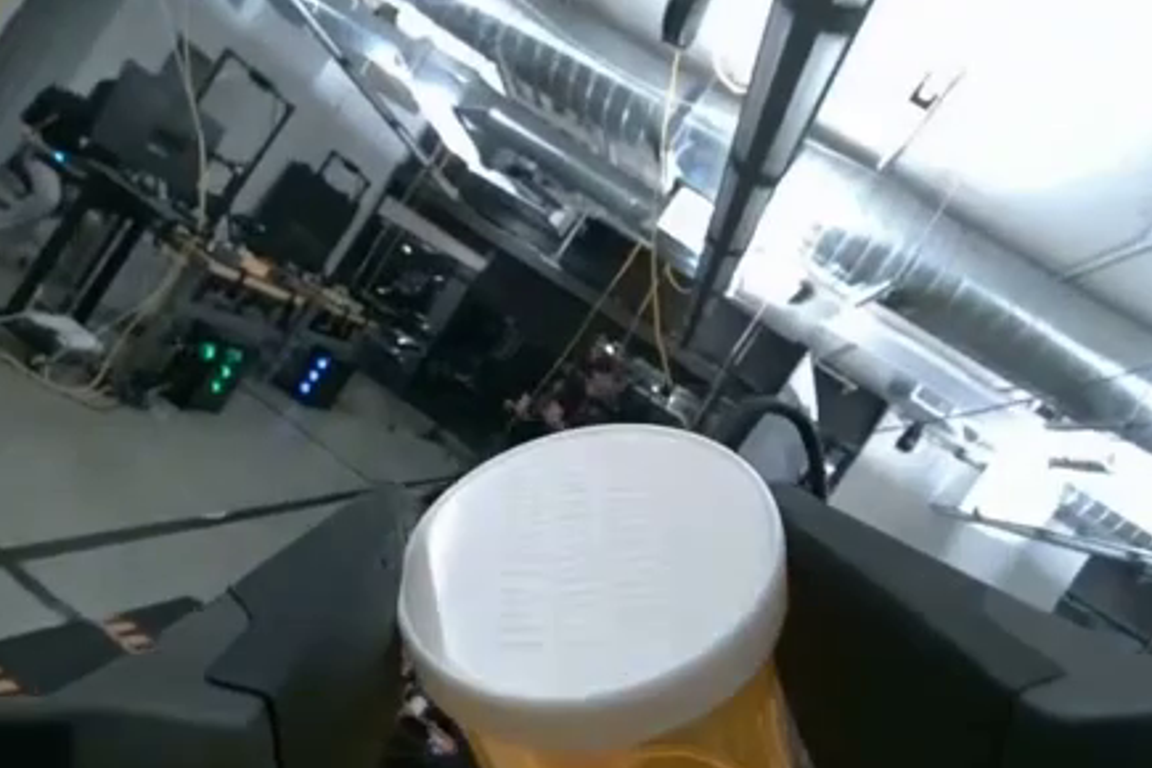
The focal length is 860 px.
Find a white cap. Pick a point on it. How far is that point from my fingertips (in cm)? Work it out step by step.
Where the fingertips would meet: pixel (586, 526), depth ≈ 11.0 cm
White cap: pixel (597, 583), depth ≈ 8.7 cm
Forward = object depth - fingertip depth = 8.7 - 11.0 = -2.3 cm
Right of the fingertips ≈ -0.1 cm
Down from the fingertips ≈ 0.2 cm
Total distance = sqrt(forward^2 + right^2 + down^2) = sqrt((-2.3)^2 + (-0.1)^2 + 0.2^2) = 2.3 cm
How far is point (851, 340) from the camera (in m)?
5.154
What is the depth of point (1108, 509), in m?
4.719
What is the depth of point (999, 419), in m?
5.008
